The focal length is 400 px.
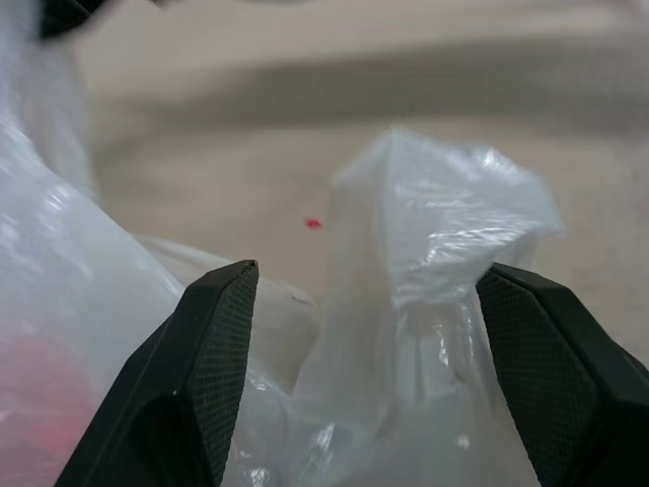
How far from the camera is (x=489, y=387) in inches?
3.59

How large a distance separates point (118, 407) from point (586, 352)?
0.072 meters

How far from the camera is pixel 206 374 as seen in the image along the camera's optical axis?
64 millimetres

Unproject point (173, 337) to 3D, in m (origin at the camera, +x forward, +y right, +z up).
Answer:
(0.065, -0.025, -0.015)

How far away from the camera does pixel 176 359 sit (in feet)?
0.202

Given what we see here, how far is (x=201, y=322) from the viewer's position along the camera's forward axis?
0.067 m

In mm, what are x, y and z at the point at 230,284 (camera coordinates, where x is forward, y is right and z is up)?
(81, -19, -8)

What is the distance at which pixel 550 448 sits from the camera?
0.221 ft

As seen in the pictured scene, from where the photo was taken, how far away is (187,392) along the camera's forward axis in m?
0.058

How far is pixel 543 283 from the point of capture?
0.257ft

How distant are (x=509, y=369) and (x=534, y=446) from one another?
0.015 meters

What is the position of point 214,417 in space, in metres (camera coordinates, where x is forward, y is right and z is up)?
(0.066, -0.019, -0.029)

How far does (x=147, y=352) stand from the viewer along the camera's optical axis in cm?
6.4

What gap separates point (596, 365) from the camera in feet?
0.197
